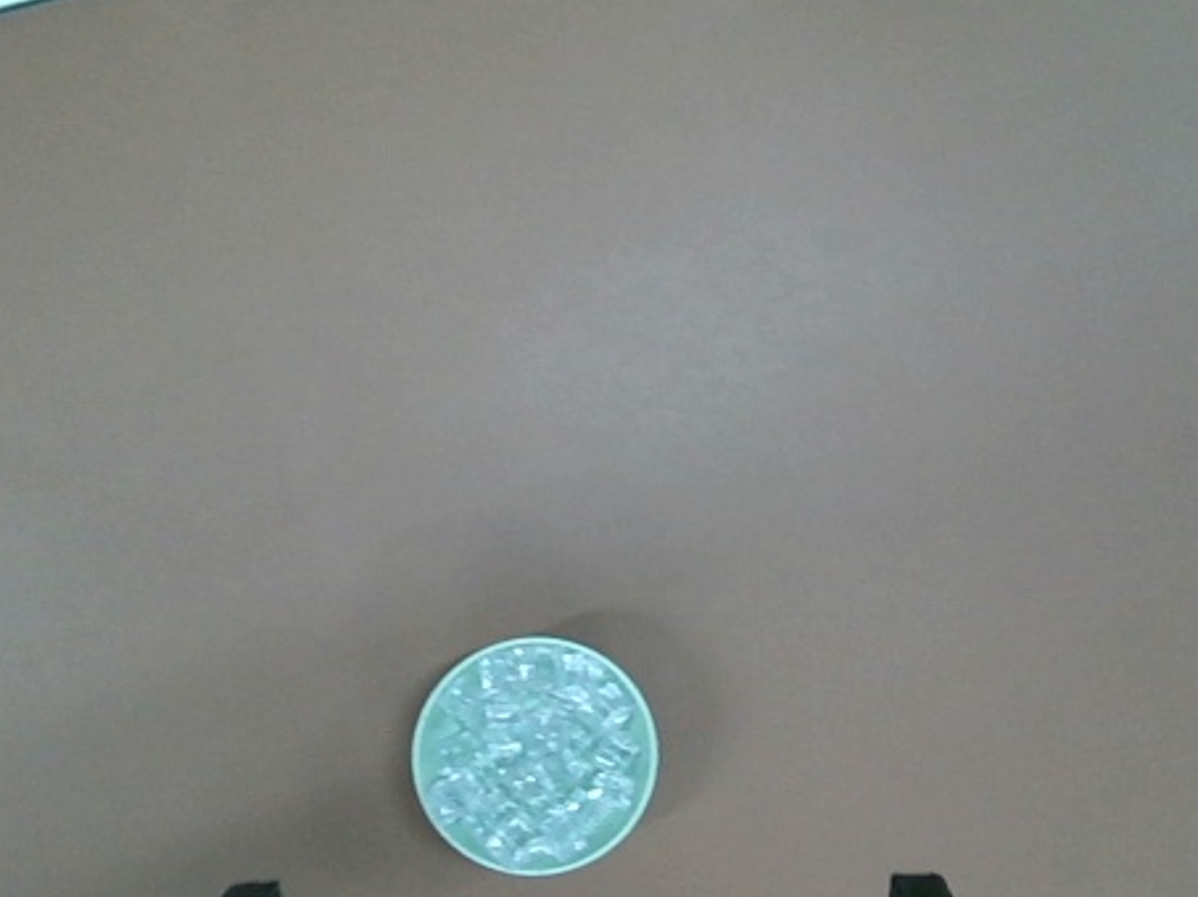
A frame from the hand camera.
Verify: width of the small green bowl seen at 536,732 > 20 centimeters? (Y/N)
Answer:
N
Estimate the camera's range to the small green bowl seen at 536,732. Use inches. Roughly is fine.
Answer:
23
